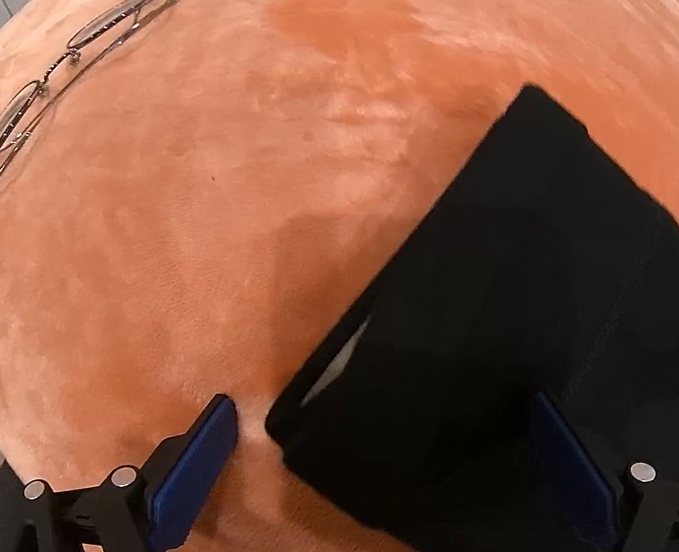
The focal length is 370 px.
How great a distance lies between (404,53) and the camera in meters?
0.138

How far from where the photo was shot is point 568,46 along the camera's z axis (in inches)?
6.38

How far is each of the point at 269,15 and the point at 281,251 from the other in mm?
112

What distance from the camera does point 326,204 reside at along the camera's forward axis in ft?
0.381

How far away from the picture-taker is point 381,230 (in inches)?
4.58

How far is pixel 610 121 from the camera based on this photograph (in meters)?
0.151

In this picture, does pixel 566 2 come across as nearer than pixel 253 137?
No

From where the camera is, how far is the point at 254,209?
112 millimetres

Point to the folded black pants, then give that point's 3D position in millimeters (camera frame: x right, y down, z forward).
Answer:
(553,323), at (70, 15, 106)

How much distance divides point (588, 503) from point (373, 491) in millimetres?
60

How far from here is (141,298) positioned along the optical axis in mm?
101

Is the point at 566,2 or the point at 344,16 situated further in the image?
the point at 566,2

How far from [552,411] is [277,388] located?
0.079 m

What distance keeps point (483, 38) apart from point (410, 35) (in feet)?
0.137

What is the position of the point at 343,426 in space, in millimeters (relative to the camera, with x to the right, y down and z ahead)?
(0, 42, 98)

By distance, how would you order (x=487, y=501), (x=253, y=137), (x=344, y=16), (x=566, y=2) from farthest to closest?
(x=566, y=2)
(x=344, y=16)
(x=253, y=137)
(x=487, y=501)

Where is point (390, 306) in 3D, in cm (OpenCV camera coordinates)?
(1.5, 0.9, 10.6)

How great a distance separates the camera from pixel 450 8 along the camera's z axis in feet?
0.499
